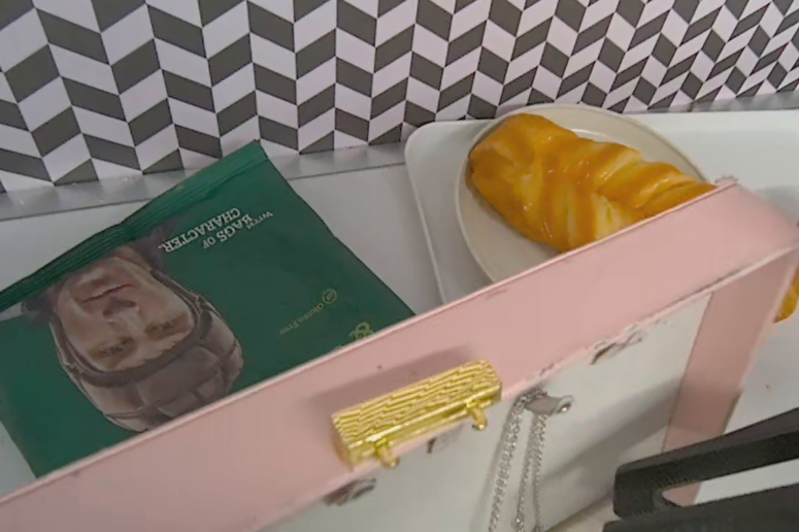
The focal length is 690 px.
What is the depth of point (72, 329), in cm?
36.8
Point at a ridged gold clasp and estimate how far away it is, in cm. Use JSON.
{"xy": [415, 410], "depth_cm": 13.6}
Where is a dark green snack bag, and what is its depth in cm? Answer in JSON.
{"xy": [182, 291], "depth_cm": 39.3}
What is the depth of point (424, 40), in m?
0.454
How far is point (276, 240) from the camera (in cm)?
42.4
